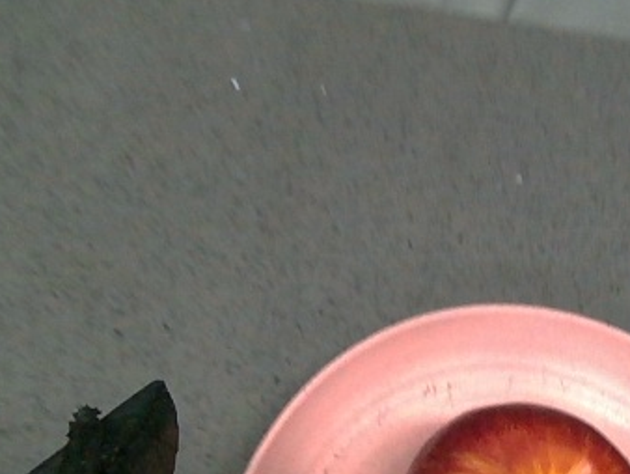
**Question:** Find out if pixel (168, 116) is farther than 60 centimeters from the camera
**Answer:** no

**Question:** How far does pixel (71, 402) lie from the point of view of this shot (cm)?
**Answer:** ~29.2 centimeters

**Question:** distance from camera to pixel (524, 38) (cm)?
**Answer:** ~47.3 centimeters

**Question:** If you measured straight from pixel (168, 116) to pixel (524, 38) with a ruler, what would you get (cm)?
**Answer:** ~23.2 centimeters

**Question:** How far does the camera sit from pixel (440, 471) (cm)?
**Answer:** ~21.1 centimeters

